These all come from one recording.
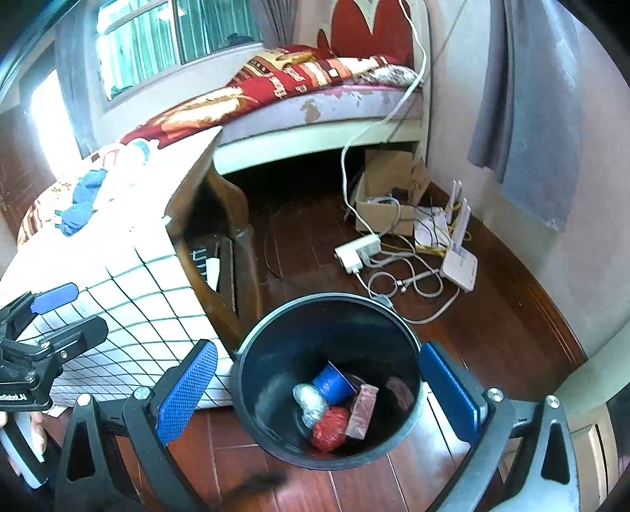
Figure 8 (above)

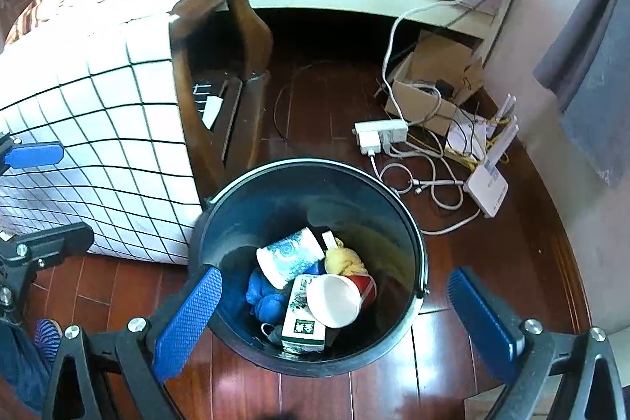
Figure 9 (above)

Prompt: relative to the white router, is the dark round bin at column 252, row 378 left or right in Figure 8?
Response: left

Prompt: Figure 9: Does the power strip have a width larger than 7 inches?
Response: no

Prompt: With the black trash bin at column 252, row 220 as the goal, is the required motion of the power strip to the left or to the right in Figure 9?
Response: left

